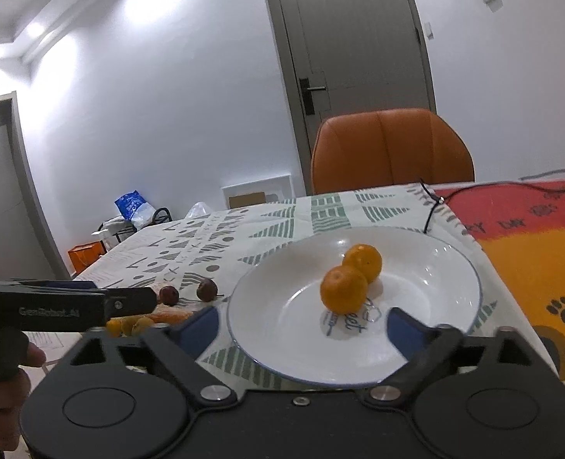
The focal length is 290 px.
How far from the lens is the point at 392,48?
140.0 cm

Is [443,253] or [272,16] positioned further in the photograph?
[272,16]

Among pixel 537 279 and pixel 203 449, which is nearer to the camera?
pixel 203 449

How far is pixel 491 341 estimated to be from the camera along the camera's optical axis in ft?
0.22

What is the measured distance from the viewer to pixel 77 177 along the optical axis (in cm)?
205.2

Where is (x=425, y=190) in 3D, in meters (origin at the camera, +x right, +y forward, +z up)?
(0.235, 0.436, 0.066)

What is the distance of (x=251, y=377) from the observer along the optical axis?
0.20 metres

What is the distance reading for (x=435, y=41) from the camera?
1189 mm

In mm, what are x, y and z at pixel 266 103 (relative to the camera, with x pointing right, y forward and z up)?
(-109, 1660, 773)

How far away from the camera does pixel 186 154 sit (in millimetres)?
1855

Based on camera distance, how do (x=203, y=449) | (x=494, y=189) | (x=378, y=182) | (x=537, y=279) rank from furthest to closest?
(x=378, y=182), (x=494, y=189), (x=537, y=279), (x=203, y=449)

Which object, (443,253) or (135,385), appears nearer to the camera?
(135,385)

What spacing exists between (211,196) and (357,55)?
1.32 m

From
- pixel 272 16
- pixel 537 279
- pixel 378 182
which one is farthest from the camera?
pixel 272 16

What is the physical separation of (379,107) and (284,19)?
80.9cm

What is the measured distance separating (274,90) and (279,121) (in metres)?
0.20

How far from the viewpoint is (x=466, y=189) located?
1.572ft

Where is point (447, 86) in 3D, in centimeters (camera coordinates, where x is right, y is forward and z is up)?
(88.3, 125.5, 80.0)

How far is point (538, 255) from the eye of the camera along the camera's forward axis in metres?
0.24

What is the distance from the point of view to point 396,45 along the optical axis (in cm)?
138.8

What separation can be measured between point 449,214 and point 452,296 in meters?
0.20

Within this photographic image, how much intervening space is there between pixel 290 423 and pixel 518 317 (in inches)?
8.72

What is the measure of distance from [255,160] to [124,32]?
1487 mm
